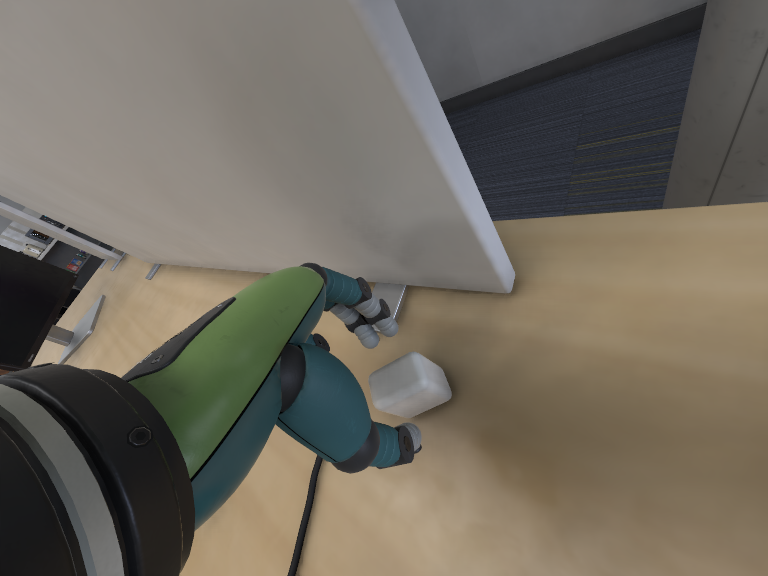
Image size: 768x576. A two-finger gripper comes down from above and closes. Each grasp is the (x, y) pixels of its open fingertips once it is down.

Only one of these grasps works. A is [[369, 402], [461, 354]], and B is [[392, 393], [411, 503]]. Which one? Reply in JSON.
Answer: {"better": "A", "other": "finger_hits_object"}

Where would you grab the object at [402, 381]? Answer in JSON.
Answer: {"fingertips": [[401, 348], [437, 438]]}

